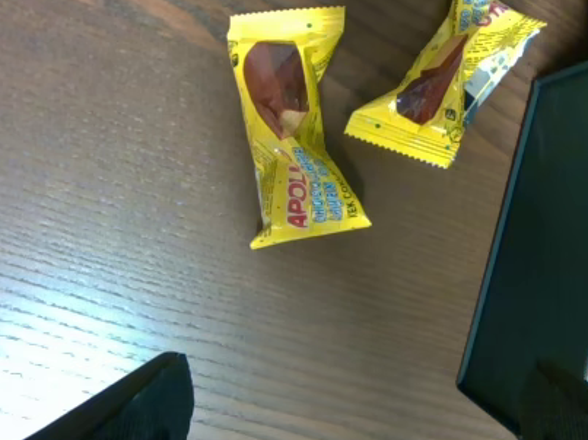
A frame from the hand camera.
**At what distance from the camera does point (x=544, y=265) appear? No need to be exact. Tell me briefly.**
In camera coordinates, point (x=544, y=265) has a depth of 21 cm.

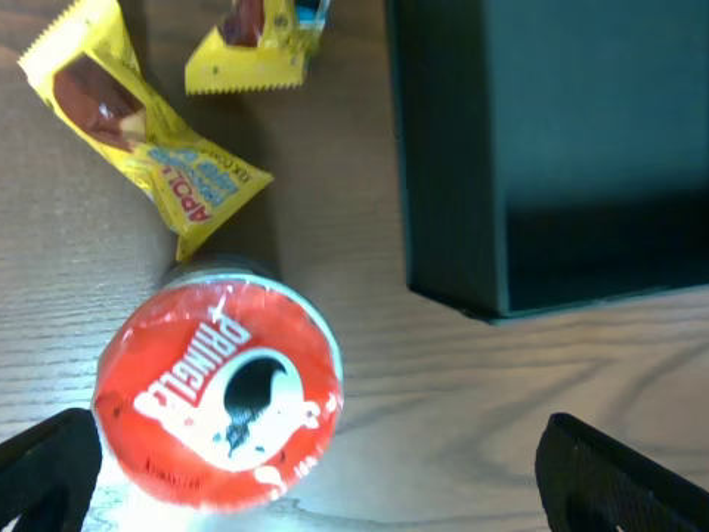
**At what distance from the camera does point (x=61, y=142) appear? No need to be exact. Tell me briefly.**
In camera coordinates, point (x=61, y=142) has a depth of 20 cm.

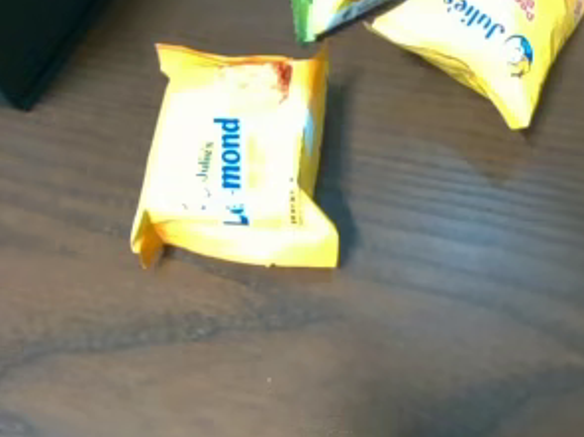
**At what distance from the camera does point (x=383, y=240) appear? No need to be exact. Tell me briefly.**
In camera coordinates, point (x=383, y=240) has a depth of 20 cm.

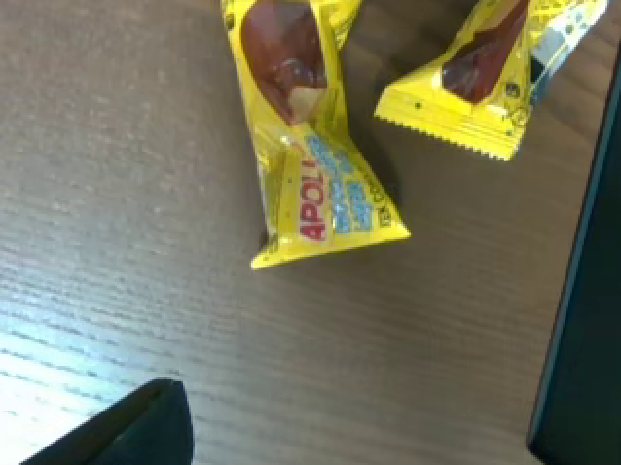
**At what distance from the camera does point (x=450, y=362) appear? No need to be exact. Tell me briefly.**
In camera coordinates, point (x=450, y=362) has a depth of 25 cm.

